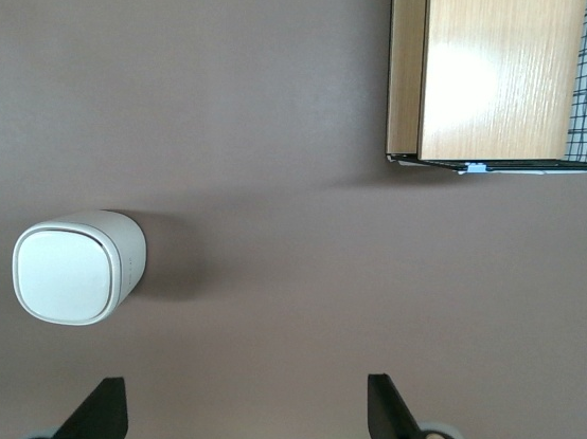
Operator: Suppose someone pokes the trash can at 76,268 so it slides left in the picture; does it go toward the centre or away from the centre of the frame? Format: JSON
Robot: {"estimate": "away from the centre"}
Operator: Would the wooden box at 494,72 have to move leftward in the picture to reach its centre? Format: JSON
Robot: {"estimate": "yes"}
